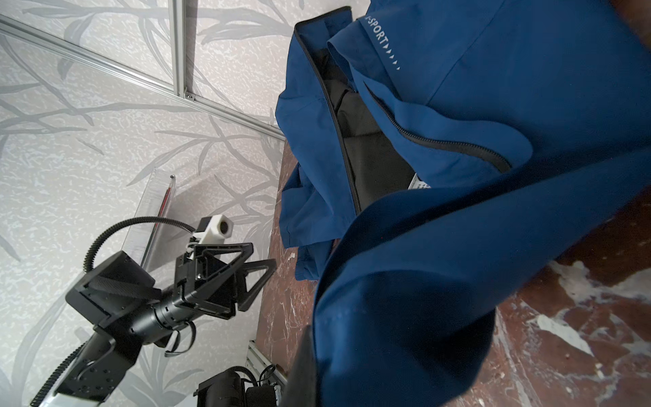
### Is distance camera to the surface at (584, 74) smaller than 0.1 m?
no

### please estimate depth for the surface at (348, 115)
around 0.378 m

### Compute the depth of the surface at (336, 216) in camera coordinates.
around 0.331 m

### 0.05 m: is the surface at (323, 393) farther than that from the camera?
yes

